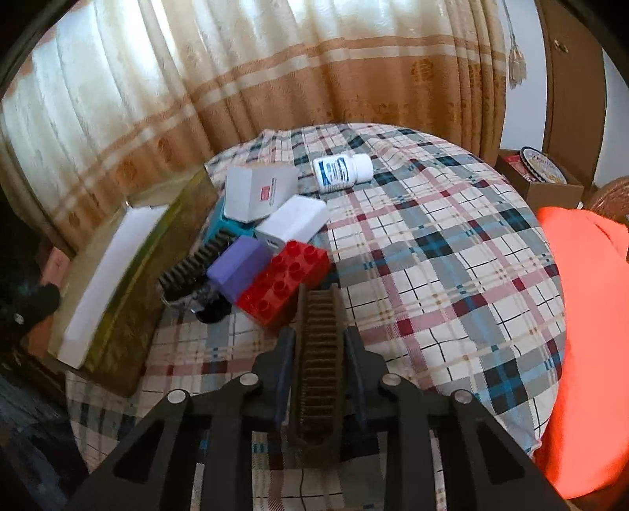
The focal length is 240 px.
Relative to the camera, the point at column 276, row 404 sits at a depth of 6.9 cm.
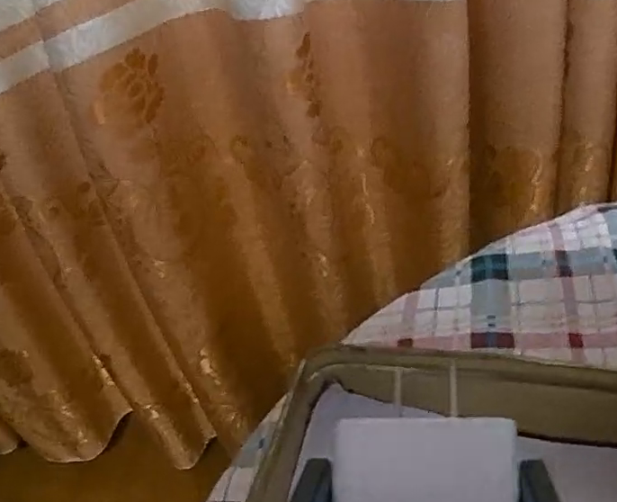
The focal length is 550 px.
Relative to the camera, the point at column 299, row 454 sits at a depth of 19.3 cm.
